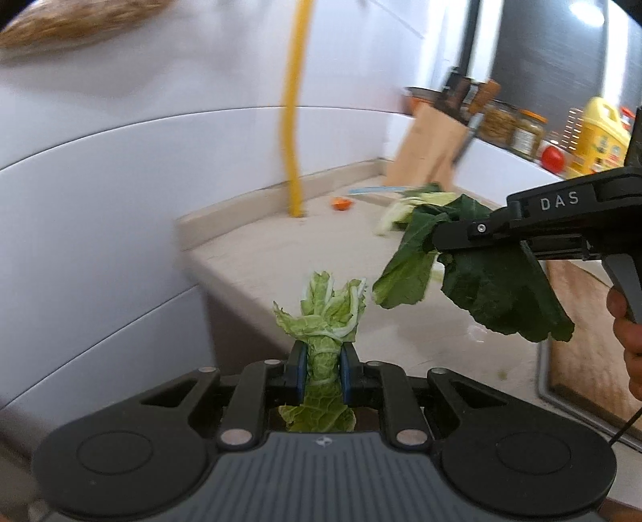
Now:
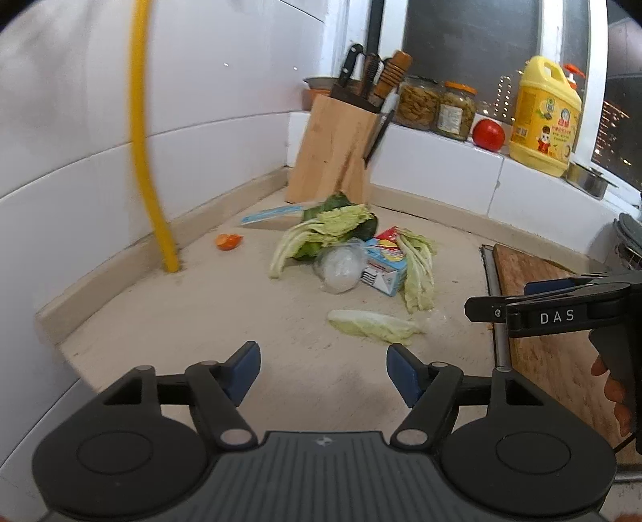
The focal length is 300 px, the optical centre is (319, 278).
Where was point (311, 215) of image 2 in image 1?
[413, 194]
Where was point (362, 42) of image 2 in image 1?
[456, 64]
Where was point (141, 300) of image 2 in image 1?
[269, 230]
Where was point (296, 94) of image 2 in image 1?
[395, 99]
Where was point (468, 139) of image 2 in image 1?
[535, 161]
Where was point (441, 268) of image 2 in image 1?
hidden
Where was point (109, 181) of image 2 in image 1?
[262, 132]
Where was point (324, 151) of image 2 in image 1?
[421, 149]
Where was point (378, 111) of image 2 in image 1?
[466, 125]
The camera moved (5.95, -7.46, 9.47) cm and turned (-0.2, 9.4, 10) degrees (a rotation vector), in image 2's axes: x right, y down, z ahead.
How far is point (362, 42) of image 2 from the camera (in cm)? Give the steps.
In image 1: (456, 64)
Lens distortion: too large to triangulate
Estimated depth ≈ 57.4 cm
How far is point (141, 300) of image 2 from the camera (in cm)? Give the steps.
In image 1: (269, 230)
Lens distortion: too large to triangulate
Estimated depth ≈ 30.3 cm
